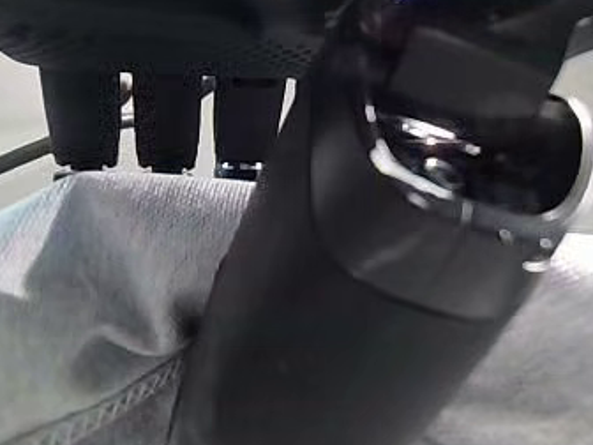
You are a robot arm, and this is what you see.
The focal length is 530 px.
Query: What's the depth to the spot at (433,442)? Round it.
Result: That's 13cm.
Query: What's the depth to the spot at (332,324)? Round it.
Result: That's 8cm.
Query: What's the depth to the spot at (419,4)? Round it.
Result: That's 6cm.
Query: What's the depth to the spot at (209,352)? Round it.
Result: That's 9cm.
